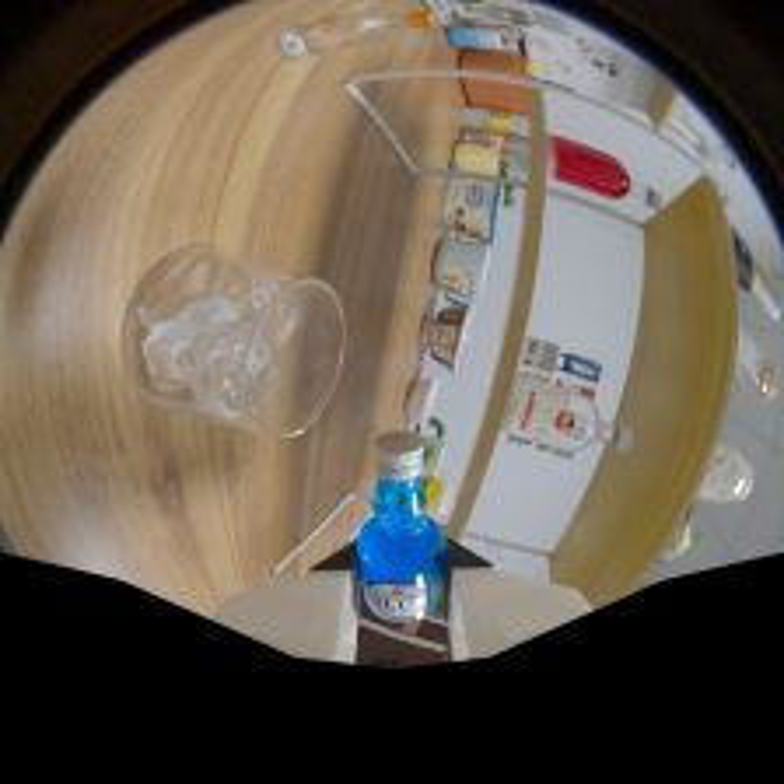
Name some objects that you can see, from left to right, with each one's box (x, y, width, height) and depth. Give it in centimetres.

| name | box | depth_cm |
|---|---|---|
| clear glass with ice | [122, 248, 224, 190] | 9.0 |
| clear glass bottle | [504, 371, 130, 81] | 16.6 |

